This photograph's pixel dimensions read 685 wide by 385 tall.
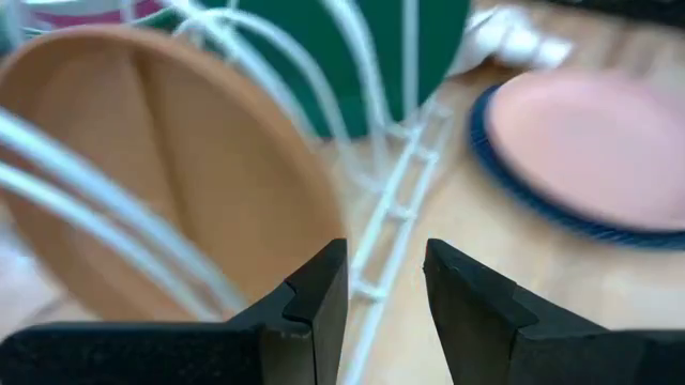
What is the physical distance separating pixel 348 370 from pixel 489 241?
141 mm

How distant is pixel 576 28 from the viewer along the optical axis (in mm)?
497

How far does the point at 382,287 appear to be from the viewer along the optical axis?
238 millimetres

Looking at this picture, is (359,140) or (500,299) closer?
(500,299)

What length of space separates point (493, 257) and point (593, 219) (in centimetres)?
7.2

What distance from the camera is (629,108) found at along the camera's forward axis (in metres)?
0.339

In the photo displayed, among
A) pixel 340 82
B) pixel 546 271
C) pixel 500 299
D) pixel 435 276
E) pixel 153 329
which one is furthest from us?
pixel 340 82

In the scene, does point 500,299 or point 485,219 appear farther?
point 485,219

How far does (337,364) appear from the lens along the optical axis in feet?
0.287

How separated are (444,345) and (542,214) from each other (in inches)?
8.06

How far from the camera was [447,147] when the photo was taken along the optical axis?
1.089ft

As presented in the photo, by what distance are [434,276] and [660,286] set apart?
245 mm

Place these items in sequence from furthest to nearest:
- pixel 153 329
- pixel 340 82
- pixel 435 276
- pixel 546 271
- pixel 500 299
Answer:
pixel 340 82 → pixel 546 271 → pixel 435 276 → pixel 500 299 → pixel 153 329

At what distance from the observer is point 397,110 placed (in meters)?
0.304

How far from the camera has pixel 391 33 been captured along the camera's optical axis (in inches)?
10.65

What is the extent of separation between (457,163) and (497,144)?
1.53 inches

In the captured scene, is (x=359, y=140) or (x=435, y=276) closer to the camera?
(x=435, y=276)

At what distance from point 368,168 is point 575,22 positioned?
0.438 m

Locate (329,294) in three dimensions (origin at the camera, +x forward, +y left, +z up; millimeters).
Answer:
(72, 3, -20)

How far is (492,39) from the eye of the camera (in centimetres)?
35.6

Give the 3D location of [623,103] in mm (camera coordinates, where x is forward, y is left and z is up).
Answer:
(342, -278, 94)

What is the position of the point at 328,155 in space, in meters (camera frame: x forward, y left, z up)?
(0.325, 0.016, 0.038)

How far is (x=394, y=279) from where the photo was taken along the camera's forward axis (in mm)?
243
